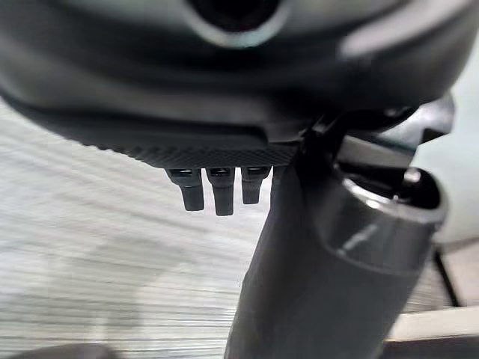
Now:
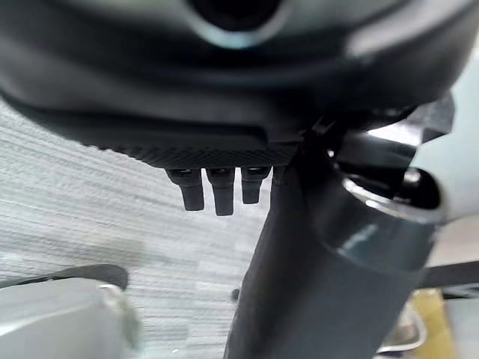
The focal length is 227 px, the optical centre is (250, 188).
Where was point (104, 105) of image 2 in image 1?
on the gripper
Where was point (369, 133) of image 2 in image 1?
moved
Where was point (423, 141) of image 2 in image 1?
on the gripper
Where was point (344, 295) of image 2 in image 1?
on the gripper
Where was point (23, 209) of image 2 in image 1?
out of view
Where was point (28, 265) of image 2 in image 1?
out of view
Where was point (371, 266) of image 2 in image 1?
on the gripper
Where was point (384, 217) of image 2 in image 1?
on the gripper
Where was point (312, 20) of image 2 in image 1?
on the gripper
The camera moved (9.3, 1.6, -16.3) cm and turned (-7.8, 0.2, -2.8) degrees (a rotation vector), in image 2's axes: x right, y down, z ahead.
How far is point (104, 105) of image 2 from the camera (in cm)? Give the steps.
Match in image 1: it moves with the camera, so can't triangulate
Depth ≈ 5.1 cm
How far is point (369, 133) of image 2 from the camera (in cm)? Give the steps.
Match in image 1: it moved, so can't triangulate
Depth ≈ 6.0 cm
